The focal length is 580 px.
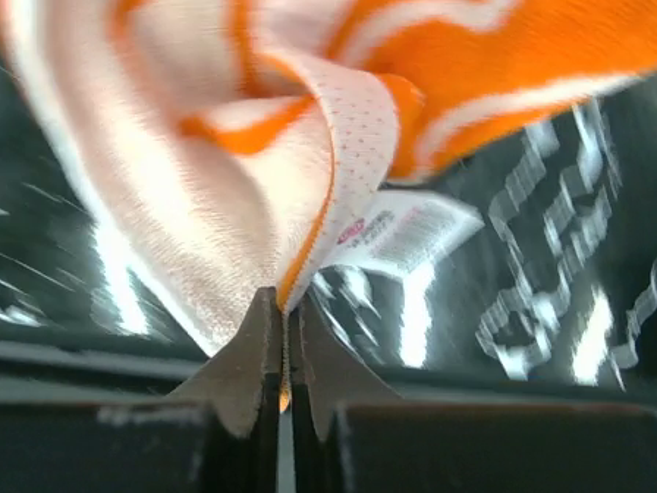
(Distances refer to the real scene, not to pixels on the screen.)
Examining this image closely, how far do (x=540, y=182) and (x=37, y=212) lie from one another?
169mm

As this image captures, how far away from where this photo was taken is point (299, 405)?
0.079m

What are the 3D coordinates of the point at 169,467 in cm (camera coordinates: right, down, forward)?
(-0.9, 1.2, 3.2)

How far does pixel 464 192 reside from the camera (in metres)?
0.174

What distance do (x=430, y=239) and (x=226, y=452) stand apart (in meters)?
0.151

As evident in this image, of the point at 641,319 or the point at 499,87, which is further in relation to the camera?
the point at 641,319

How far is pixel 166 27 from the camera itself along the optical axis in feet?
0.487

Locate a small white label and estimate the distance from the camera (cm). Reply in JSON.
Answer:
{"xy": [399, 229], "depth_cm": 18.4}

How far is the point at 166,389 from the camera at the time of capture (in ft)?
0.862

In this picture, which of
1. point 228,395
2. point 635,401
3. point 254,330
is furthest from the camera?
point 635,401

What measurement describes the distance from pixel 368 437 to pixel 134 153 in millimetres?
145

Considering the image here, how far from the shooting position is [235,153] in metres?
0.151

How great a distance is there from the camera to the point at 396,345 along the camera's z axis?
221mm

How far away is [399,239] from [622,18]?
0.282 ft

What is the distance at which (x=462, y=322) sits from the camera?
0.209 metres

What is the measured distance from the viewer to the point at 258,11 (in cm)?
14.2

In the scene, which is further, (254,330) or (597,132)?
(597,132)

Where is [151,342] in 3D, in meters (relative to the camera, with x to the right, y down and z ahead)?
(-0.075, 0.041, 0.241)
